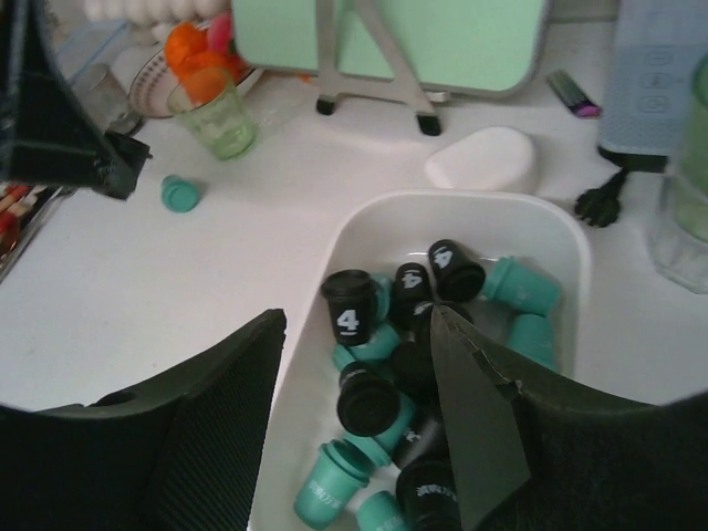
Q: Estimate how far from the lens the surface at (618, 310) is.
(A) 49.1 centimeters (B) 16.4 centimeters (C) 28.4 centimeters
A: C
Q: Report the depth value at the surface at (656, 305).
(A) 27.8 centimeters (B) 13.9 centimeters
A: A
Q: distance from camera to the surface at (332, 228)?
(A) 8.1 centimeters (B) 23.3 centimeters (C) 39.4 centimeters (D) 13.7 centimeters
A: C
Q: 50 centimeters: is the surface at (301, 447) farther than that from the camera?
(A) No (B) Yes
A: A
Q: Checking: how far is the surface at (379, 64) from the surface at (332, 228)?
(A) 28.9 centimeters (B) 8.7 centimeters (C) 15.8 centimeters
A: C
